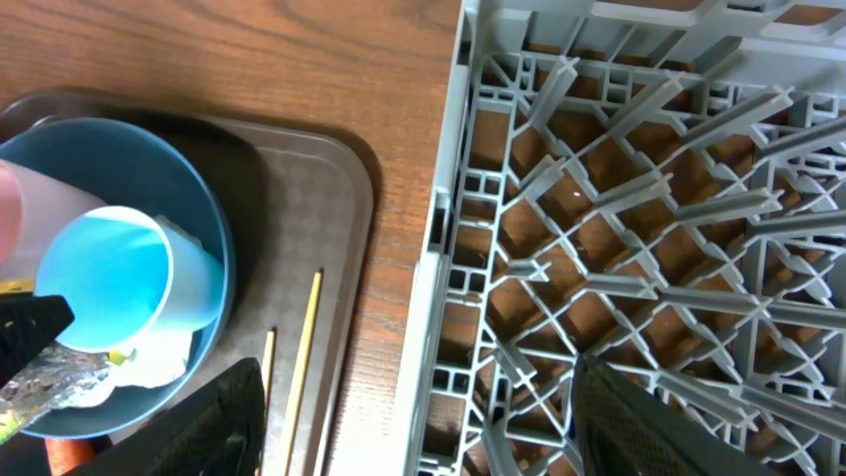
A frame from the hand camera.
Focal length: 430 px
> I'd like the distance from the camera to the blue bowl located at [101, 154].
0.300m
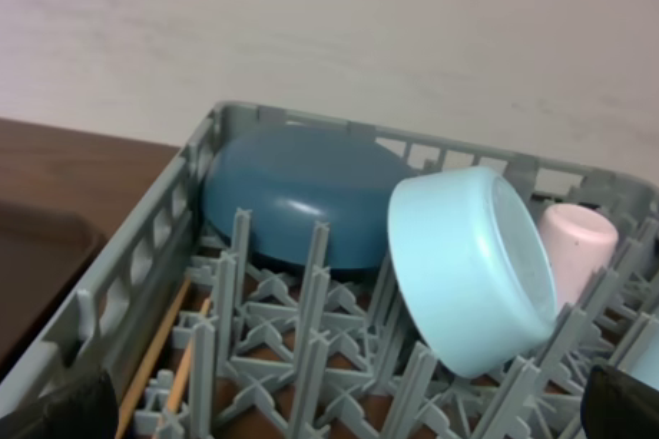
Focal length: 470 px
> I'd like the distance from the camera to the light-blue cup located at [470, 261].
0.211m
